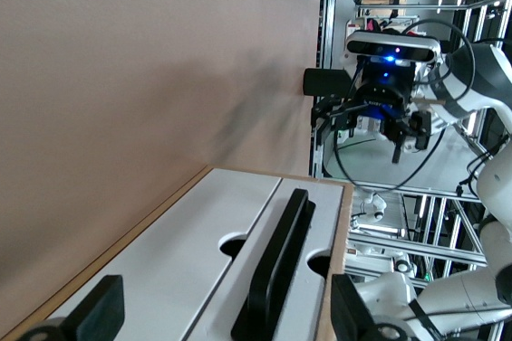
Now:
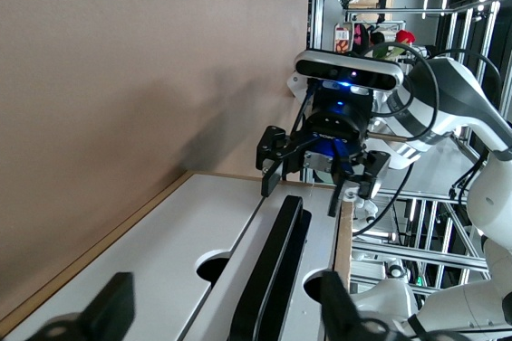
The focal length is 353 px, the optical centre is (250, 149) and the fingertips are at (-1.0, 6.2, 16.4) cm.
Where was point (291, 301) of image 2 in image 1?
[296, 272]
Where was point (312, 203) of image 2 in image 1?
[316, 196]
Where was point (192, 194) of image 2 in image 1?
[212, 187]
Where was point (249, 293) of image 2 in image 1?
[262, 265]
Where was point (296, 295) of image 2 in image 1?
[301, 268]
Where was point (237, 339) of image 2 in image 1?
[255, 296]
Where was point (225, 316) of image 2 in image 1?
[244, 282]
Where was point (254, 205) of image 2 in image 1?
[267, 195]
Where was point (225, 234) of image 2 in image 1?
[242, 219]
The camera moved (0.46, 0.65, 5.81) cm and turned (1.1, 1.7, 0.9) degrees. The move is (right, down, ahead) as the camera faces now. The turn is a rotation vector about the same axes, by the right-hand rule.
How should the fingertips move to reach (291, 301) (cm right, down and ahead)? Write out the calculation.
In image 1: (296, 272)
Lens distortion: small
Corrected for the turn = (296, 272) rotated by (-1.1, -1.7, -0.9) degrees = (288, 279)
Disparity in y = 279 - 301 = -22 px
Pixels from centre = 279 - 149 = 130 px
Depth = (focal length * move down - pixels from centre * move ahead) / disparity = (353 * 0.65 - 130 * 5.81) / (-22) = (229.45 - 755.3) / (-22) = -525.85 / (-22) = 23.9 cm
Right of the camera = (x - centre x) * depth / focal length = (291 - 250) * 23.9 / 353 = 2.8 cm
Down from the camera = (y - centre y) * depth / focal length = (301 - 149) * 23.9 / 353 = 10.3 cm
Offset = (right, down, depth) - fingertips = (2.8, 10.3, 23.9) - (-1.0, 6.2, 16.4) = (3.8, 4.1, 7.5) cm
Between the fingers? no
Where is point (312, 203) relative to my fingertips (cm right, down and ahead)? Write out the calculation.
In image 1: (316, 196)
Lens distortion: small
Corrected for the turn = (316, 196) rotated by (-1.1, -1.7, -0.9) degrees = (306, 202)
Disparity in x = 306 - 312 = -6 px, too small to triangulate
Depth ~ 37.3 cm
Right of the camera = (x - centre x) * depth / focal length = (312 - 250) * 37.3 / 353 = 6.6 cm
Down from the camera = (y - centre y) * depth / focal length = (203 - 149) * 37.3 / 353 = 5.7 cm
Offset = (right, down, depth) - fingertips = (6.6, 5.7, 37.3) - (-1.0, 6.2, 16.4) = (7.6, -0.5, 20.9) cm
Between the fingers? no
